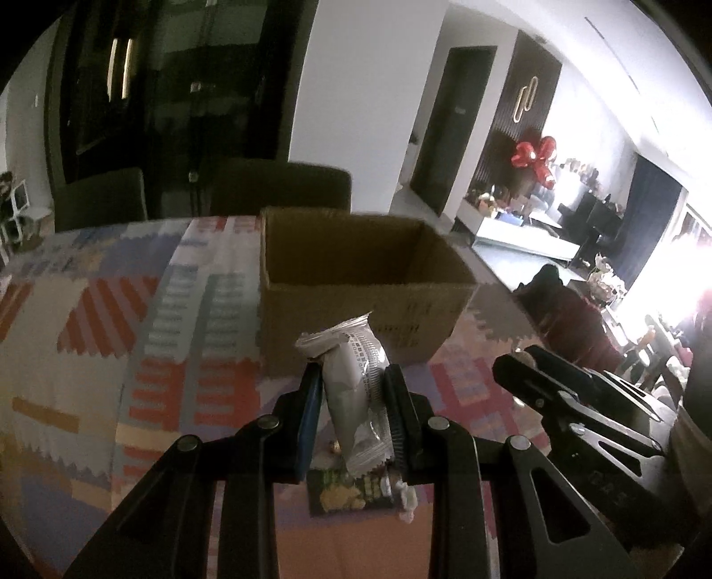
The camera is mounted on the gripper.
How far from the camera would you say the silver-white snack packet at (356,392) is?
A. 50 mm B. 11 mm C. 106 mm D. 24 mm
C.
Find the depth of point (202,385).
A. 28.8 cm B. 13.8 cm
A.
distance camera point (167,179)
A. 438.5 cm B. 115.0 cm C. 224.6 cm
B.
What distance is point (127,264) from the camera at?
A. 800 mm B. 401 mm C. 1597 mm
B.
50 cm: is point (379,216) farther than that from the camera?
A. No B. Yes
A.
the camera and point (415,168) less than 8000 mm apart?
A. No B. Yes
B.
